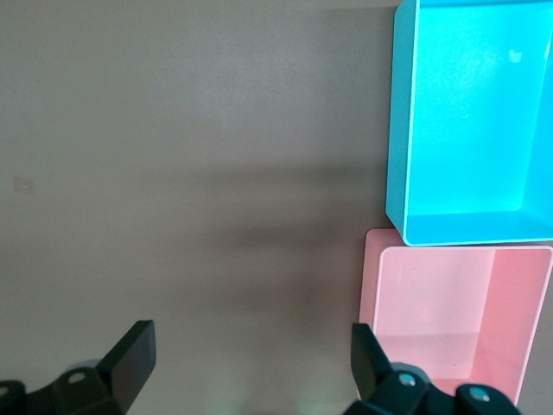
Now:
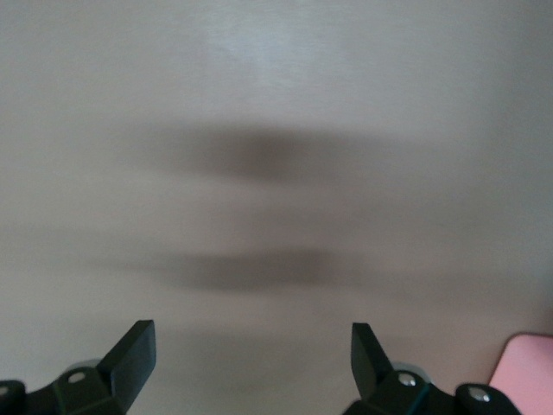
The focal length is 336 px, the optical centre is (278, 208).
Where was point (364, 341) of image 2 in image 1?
on the gripper
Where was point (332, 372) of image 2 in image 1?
[282, 263]
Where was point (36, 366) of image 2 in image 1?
[137, 278]
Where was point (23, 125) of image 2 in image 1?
[128, 161]
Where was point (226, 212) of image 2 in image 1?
[219, 187]
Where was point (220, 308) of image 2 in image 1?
[222, 235]
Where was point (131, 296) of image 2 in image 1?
[180, 235]
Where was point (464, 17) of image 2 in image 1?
[302, 92]
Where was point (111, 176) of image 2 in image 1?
[166, 178]
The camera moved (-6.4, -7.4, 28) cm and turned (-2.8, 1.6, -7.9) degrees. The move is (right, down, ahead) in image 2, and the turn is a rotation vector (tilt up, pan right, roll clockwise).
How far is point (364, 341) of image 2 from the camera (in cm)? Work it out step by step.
In image 1: it moves with the camera, so can't triangulate
Estimated depth: about 12.9 cm
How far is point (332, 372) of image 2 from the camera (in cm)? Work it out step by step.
In image 1: (282, 263)
Lens distortion: small
With the camera's turn undone = (282, 263) rotated by (2.8, -1.6, 7.9) degrees = (266, 246)
Disparity in y = 246 - 372 = -126 px
Pixels from centre = 246 - 208 = 38 px
Depth = (focal length * move down - pixels from centre * move ahead) / disparity = (336 * (-7.4) - 38 * 28) / (-126) = (-2486.4 - 1064) / (-126) = -3550.4 / (-126) = 28.2 cm
